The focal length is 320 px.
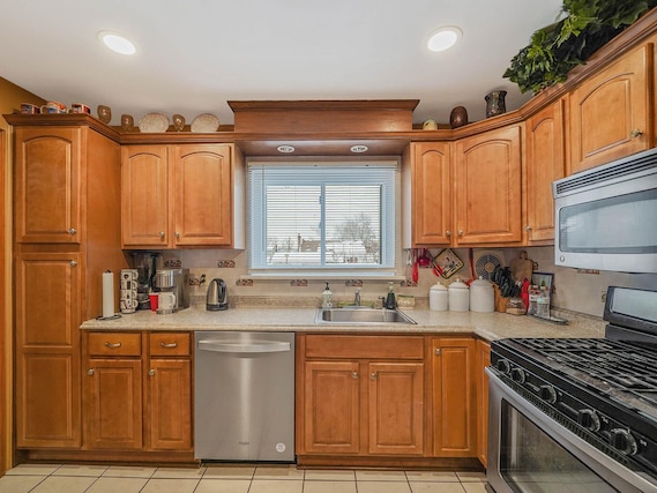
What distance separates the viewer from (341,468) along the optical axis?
2.05 meters

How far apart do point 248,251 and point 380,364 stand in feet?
4.59

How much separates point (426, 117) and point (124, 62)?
6.80 feet

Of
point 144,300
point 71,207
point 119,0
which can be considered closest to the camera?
point 119,0

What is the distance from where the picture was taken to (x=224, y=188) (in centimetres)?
236

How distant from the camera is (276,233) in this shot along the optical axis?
2.76m

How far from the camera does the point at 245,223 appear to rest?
2701 millimetres

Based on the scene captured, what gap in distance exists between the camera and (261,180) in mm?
2721

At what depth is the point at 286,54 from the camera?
180 centimetres

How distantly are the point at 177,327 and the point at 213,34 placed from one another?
1.66m

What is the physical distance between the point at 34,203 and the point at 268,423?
2030 millimetres

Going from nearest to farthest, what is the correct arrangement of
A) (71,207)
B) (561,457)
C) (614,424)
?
(614,424) < (561,457) < (71,207)

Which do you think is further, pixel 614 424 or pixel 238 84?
pixel 238 84

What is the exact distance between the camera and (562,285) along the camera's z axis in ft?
7.07

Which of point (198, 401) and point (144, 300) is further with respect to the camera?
point (144, 300)

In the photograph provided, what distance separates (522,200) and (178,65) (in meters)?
2.24

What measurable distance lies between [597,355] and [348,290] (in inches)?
63.9

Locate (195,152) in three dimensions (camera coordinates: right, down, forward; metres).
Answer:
(-0.98, -0.68, 2.36)

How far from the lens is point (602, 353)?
1.39m

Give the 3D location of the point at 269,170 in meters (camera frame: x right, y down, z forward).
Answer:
(-0.50, -0.64, 2.72)

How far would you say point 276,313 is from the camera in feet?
7.82

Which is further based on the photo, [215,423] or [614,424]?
[215,423]

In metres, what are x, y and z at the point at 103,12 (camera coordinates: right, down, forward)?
(-1.04, -1.08, 1.48)
